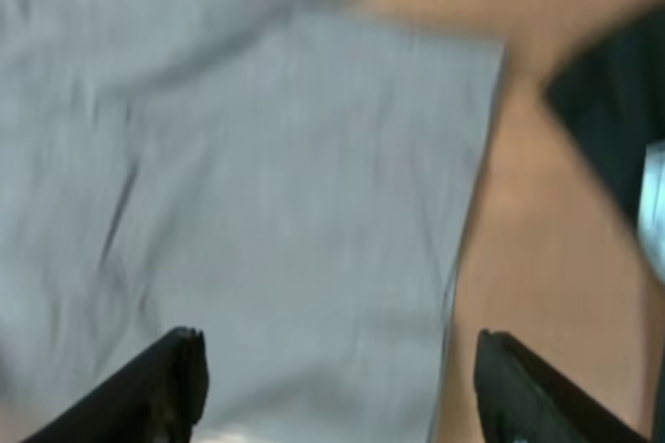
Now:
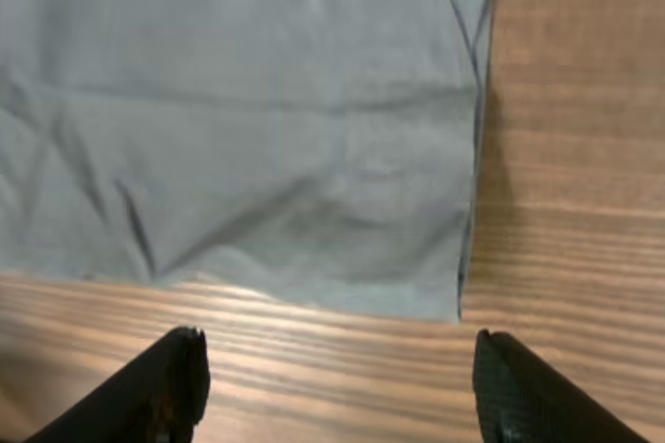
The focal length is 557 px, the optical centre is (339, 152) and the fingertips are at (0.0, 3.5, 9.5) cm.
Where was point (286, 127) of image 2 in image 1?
[311, 325]
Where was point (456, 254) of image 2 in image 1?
[425, 435]
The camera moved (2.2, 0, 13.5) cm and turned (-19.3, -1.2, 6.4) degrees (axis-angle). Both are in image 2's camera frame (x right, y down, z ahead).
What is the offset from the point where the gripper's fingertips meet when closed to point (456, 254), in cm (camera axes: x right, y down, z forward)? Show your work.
Same point in image 1: (425, 435)
Lens distortion: small, but there's too little parallax to triangulate reliably
Depth ≈ 25.1 cm
Right of the camera = (x − centre x) × depth / focal length = (456 − 339) × 25.1 / 557 = 5.3 cm
Down from the camera = (y − centre y) × depth / focal length = (254 − 152) × 25.1 / 557 = 4.6 cm
Offset = (right, down, depth) − fingertips = (5.3, 4.6, 25.1) − (0.0, 3.5, 9.5) = (5.3, 1.1, 15.6) cm
Between the fingers? no
